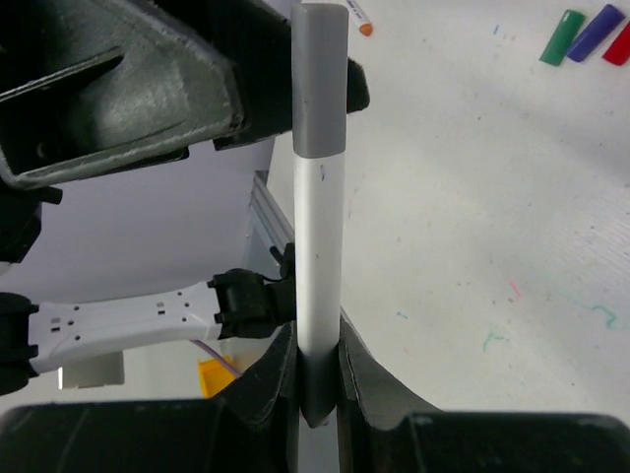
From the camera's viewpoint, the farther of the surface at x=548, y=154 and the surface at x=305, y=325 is the surface at x=548, y=154.
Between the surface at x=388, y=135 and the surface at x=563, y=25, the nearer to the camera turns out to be the surface at x=563, y=25.
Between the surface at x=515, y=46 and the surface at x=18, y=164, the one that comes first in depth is the surface at x=18, y=164.
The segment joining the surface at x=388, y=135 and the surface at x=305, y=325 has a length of 33.6 cm.
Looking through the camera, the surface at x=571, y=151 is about 24.7 cm away.
